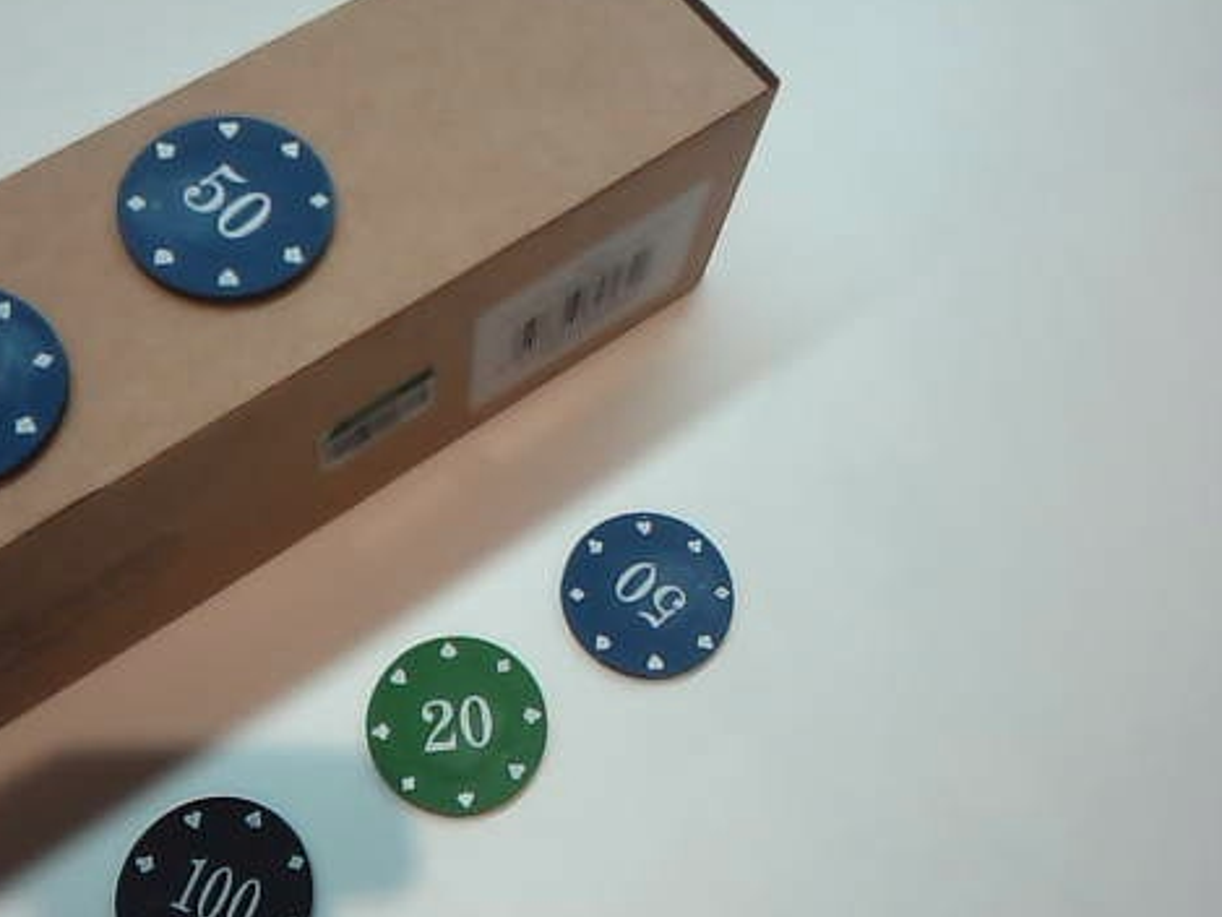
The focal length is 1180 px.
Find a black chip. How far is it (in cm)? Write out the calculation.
Position in the image: (214, 900)
Edges: (115, 900), (313, 900)
Apparent span = 313 - 115 = 198 px
True span ~ 3.9 cm
Depth = focal length * true span / apparent span = 1180 * 3.9 / 198 = 23.2 cm
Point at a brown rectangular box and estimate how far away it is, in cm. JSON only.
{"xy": [462, 105], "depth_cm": 22.7}
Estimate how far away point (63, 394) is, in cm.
20.1
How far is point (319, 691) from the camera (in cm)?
25.5
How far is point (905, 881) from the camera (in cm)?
24.8
